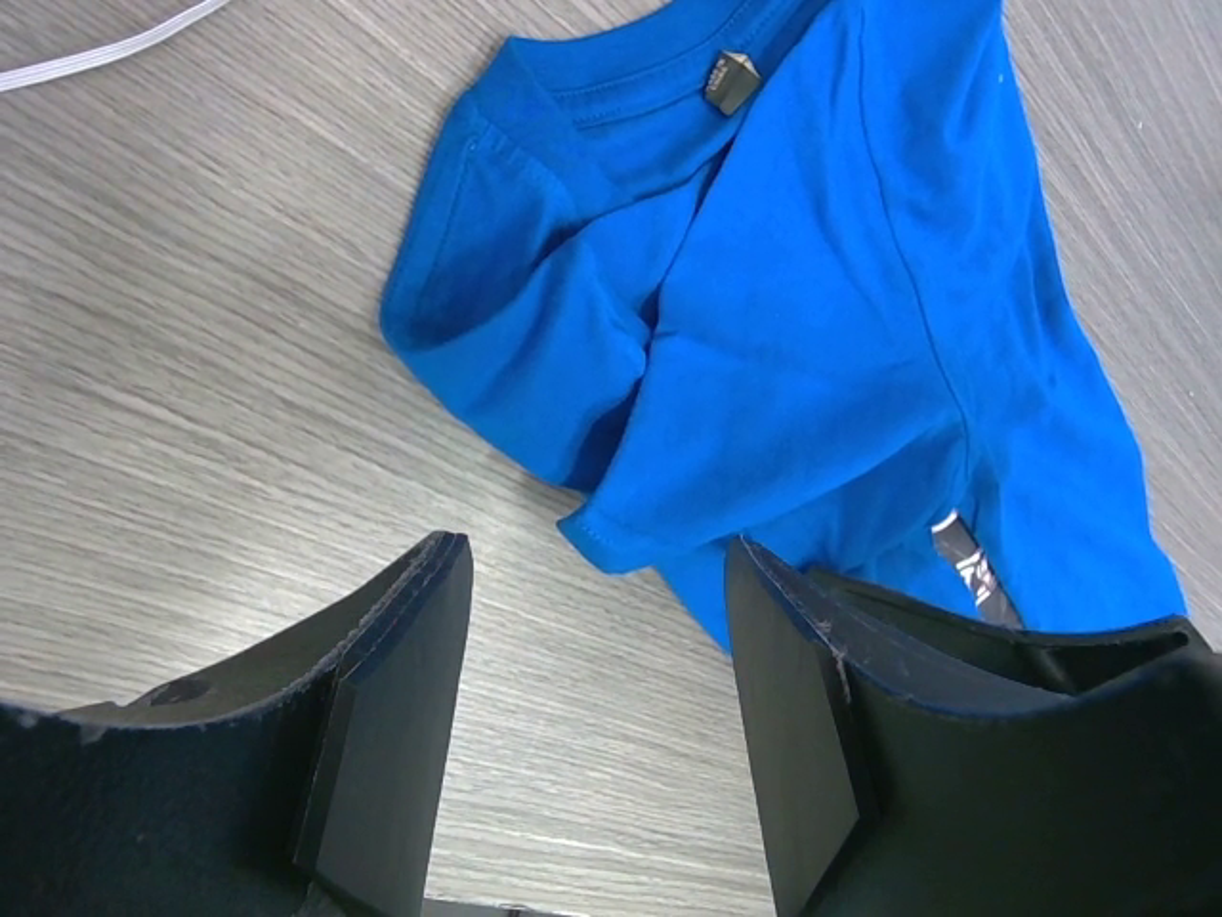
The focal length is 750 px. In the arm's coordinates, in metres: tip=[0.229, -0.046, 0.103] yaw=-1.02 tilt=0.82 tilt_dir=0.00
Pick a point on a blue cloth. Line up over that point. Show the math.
Blue cloth: at (783, 323)
Where the gripper would land: (448, 468)
Gap right in the image ≈ 0.111 m
Gap up in the image ≈ 0.042 m
Image right, in the arm's axes = (cos(yaw), sin(yaw)) = (cos(-1.02), sin(-1.02)) = (0.523, -0.852)
Image up, in the arm's axes = (-sin(yaw), cos(yaw)) = (0.852, 0.523)
Move = gap right * image right + gap up * image up = 0.111 * (0.523, -0.852) + 0.042 * (0.852, 0.523) = (0.094, -0.073) m
Target = tip + move = (0.229, -0.046) + (0.094, -0.073) = (0.323, -0.119) m
Length of the move = sqrt(0.094^2 + (-0.073)^2) = 0.119 m
Lined up before the move (within 0.02 m)? 0.119 >= 0.02, so no
